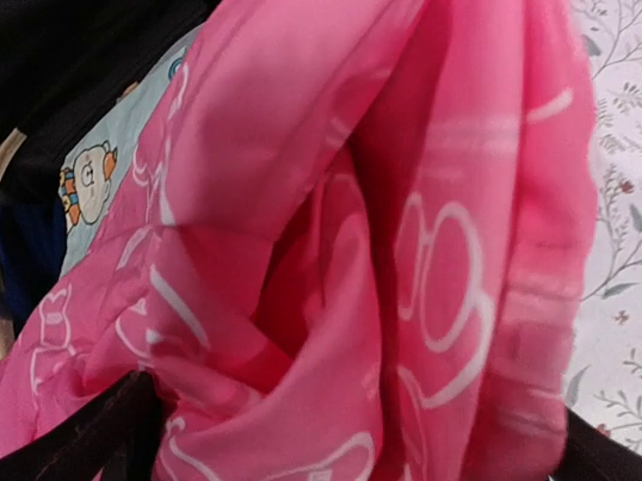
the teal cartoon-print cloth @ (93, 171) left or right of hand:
left
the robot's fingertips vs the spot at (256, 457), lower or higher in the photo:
higher
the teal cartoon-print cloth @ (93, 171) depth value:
31.4 centimeters
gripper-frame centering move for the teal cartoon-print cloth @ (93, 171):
left: 19.9 centimeters, then down: 3.1 centimeters
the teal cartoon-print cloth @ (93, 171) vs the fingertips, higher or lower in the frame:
higher
